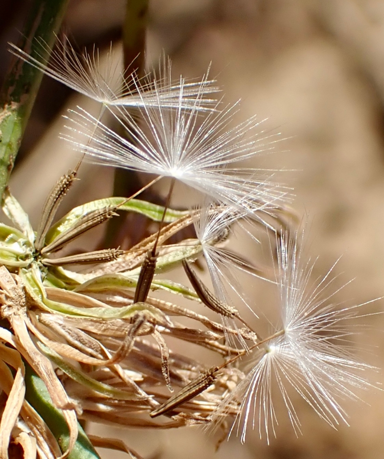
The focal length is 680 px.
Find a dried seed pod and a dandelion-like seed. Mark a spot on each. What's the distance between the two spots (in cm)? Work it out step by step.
Dried seed pod: at (53, 206), depth ≈ 3.0 cm
Dandelion-like seed: at (188, 151), depth ≈ 3.1 cm
Difference across the image ≈ 0.7 cm
Depth difference = 3.1 - 3.0 = 0.1 cm
Distance = √(difference across the image² + depth difference²) = √(0.7² + 0.1²) = 0.7 cm
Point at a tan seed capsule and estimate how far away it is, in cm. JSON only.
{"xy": [86, 257], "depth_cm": 3.0}
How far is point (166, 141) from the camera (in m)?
0.03
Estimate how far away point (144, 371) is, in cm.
3.2
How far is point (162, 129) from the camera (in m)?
0.03
